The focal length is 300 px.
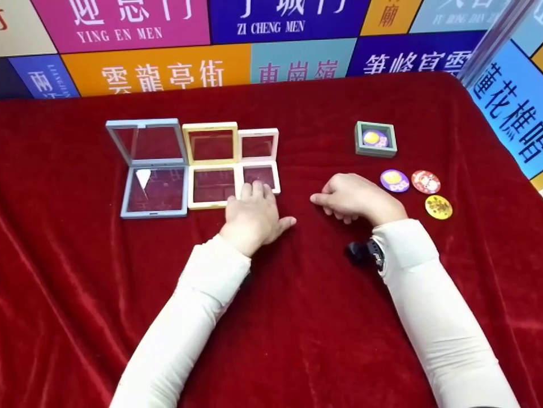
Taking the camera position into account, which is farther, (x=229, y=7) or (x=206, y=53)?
(x=206, y=53)

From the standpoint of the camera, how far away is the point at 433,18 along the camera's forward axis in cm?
64.5

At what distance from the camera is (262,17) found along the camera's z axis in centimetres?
57.9

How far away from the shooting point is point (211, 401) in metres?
0.35

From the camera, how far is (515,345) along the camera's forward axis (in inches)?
16.73

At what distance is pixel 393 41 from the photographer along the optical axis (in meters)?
0.68

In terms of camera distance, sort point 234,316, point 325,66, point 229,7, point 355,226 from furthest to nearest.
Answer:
1. point 325,66
2. point 229,7
3. point 355,226
4. point 234,316

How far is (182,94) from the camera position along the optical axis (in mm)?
654

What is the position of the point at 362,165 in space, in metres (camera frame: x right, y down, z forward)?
(0.167, -0.071, 0.576)

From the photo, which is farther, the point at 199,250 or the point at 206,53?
the point at 206,53

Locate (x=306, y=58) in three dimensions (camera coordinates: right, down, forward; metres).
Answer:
(0.074, -0.318, 0.672)

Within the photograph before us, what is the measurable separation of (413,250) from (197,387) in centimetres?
31.7

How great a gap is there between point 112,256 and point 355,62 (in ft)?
2.12

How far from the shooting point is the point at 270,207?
1.406ft

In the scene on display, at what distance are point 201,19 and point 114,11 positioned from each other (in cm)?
15.8

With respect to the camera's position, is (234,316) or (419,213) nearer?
(234,316)

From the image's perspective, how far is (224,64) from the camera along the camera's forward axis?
2.109 ft

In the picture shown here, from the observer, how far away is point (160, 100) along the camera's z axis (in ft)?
2.08

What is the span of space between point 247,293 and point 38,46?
61.0cm

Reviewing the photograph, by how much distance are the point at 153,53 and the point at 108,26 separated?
91mm

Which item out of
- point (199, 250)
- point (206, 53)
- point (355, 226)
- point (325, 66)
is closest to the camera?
point (199, 250)

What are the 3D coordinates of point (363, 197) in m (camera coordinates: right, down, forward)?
(0.128, -0.009, 0.438)

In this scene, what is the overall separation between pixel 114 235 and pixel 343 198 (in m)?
0.36
